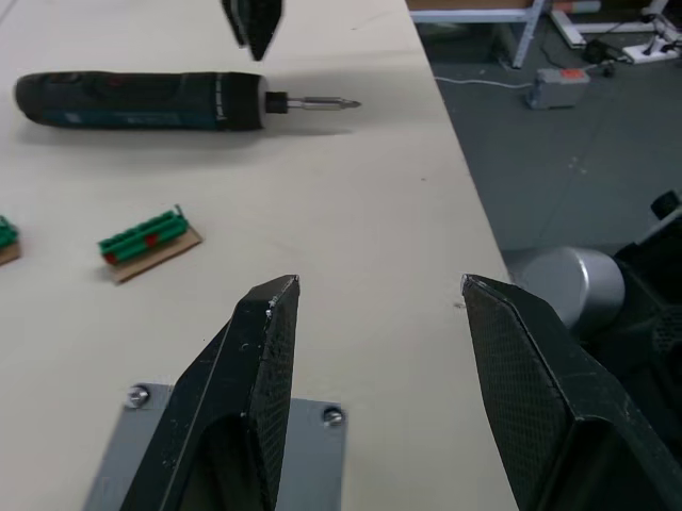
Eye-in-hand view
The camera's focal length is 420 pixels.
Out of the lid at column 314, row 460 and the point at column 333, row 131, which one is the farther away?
The point at column 333, row 131, I'd say.
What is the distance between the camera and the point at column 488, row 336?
Somewhere near 8.2 cm.
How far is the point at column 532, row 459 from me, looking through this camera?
I'd say 6.3 cm.
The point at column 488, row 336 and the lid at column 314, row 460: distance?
8.0 cm
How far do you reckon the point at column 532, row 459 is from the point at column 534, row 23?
Straight line: 154.3 cm.
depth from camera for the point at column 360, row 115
32.1 cm or so.
